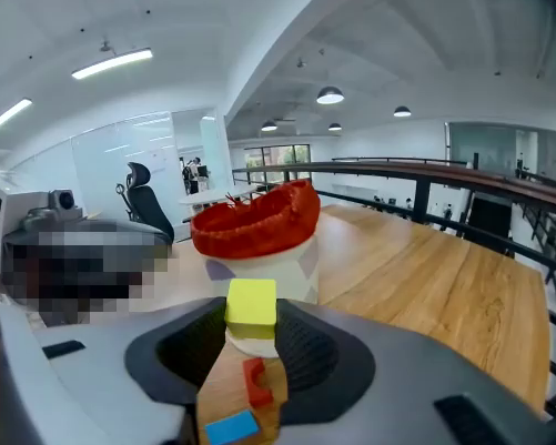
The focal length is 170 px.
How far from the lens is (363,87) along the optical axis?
4269 mm

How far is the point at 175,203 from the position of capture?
9.745 feet

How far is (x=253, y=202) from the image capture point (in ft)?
0.939

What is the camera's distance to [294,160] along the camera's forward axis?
723.0cm

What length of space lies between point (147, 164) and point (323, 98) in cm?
353.2

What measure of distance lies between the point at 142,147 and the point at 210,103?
1577mm

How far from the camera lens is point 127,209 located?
8.203 ft

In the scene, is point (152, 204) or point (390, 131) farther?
point (390, 131)

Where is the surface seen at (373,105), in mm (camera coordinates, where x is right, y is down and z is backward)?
(3704, -4277, -5178)

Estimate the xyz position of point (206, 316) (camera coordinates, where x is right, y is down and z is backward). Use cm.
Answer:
(-3.7, 5.1, -7.7)

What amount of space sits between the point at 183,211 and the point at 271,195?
3.420 m

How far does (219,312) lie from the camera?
0.087 metres

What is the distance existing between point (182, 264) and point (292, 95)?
6266 millimetres

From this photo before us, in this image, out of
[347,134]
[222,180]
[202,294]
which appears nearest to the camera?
[202,294]

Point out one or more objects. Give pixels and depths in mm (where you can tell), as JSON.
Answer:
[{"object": "blue block", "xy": [233, 426]}, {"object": "red block", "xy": [253, 382]}, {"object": "yellow block", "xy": [251, 304], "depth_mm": 98}]

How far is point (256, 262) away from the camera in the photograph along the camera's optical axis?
163 millimetres

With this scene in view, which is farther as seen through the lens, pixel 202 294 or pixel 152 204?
pixel 152 204

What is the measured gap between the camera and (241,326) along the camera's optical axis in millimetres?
93
